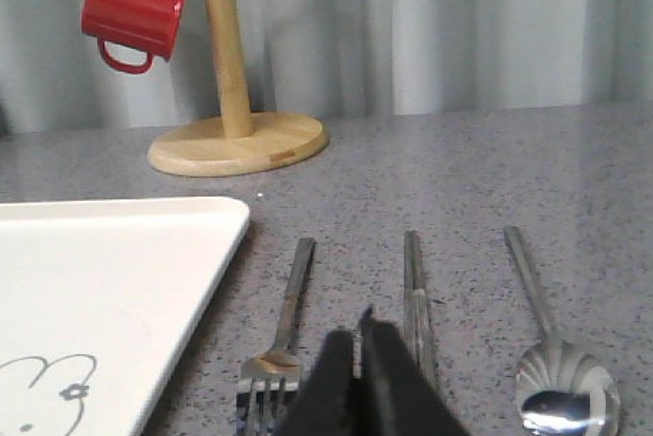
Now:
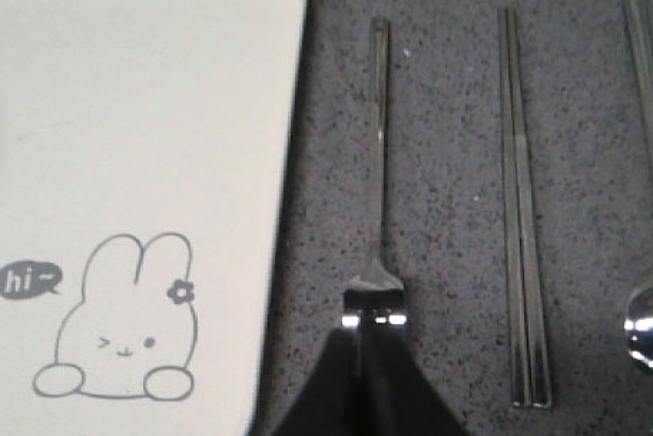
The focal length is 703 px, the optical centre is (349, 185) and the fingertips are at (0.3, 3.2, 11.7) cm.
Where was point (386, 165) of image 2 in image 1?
[298, 311]
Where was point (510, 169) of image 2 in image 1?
[410, 307]
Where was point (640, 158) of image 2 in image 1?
[524, 306]
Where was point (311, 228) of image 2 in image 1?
[220, 352]
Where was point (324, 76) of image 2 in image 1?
[254, 268]
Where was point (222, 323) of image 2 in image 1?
[108, 411]
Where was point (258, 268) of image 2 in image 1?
[156, 373]
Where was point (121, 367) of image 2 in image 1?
out of view
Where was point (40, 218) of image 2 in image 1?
out of view
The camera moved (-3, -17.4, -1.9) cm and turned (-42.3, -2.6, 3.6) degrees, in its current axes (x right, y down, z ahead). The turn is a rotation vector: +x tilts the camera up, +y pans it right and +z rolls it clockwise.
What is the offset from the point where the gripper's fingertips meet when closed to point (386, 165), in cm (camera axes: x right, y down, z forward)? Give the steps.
Match in image 1: (298, 311)
Lens distortion: small
With the camera's turn undone = (298, 311) rotated by (42.3, 2.6, -3.6) degrees = (316, -253)
Parallax in y = -253 - 165 = -418 px
Pixels from centre = -253 - 185 = -438 px
Depth = (focal length × move down - pixels from centre × move ahead) / parallax = (703 × (-17.4) - (-438) × (-1.9)) / (-418) = (-12232.2 - 832.2) / (-418) = -13064.4 / (-418) = 31.3 cm
Right of the camera = (x - centre x) × depth / focal length = (386 - 349) × 31.3 / 703 = 1.6 cm
Down from the camera = (y - centre y) × depth / focal length = (165 - 185) × 31.3 / 703 = -0.9 cm
Offset = (right, down, depth) - fingertips = (1.6, -0.9, 31.3) - (0.3, 3.2, 11.7) = (1.3, -4.1, 19.6) cm
Would closing now pinch that exact spot? no
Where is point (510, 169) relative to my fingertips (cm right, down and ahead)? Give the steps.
Match in image 1: (410, 307)
Lens distortion: small
With the camera's turn undone = (410, 307) rotated by (42.3, 2.6, -3.6) degrees = (447, -269)
Parallax in y = -269 - 169 = -438 px
Pixels from centre = -269 - 185 = -454 px
Depth = (focal length × move down - pixels from centre × move ahead) / parallax = (703 × (-17.4) - (-454) × (-1.9)) / (-438) = (-12232.2 - 862.6) / (-438) = -13094.8 / (-438) = 29.9 cm
Right of the camera = (x - centre x) × depth / focal length = (510 - 349) × 29.9 / 703 = 6.8 cm
Down from the camera = (y - centre y) × depth / focal length = (169 - 185) × 29.9 / 703 = -0.7 cm
Offset = (right, down, depth) - fingertips = (6.8, -0.7, 29.9) - (0.3, 3.2, 11.7) = (6.5, -3.9, 18.2) cm
Would closing now pinch that exact spot? no
